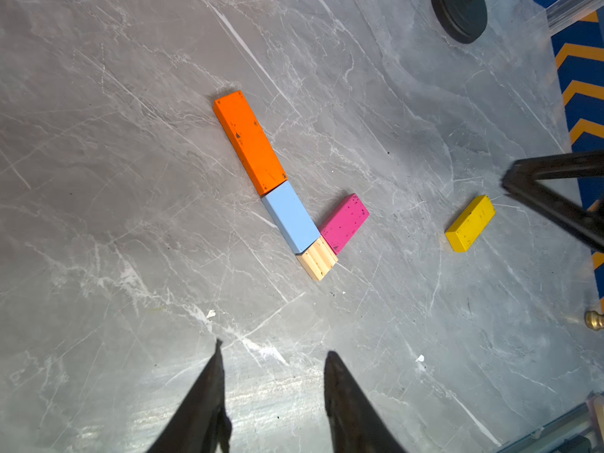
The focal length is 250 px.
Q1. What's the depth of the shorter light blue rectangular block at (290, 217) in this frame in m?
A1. 0.237 metres

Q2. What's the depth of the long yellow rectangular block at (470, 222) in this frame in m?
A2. 0.359 metres

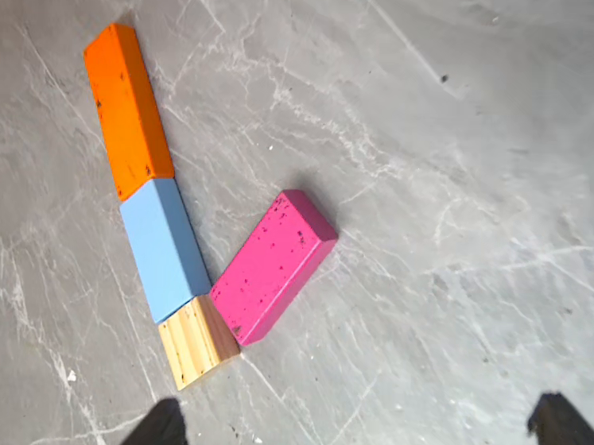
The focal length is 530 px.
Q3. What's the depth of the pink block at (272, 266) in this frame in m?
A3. 0.236 metres

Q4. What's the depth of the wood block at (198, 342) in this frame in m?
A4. 0.264 metres

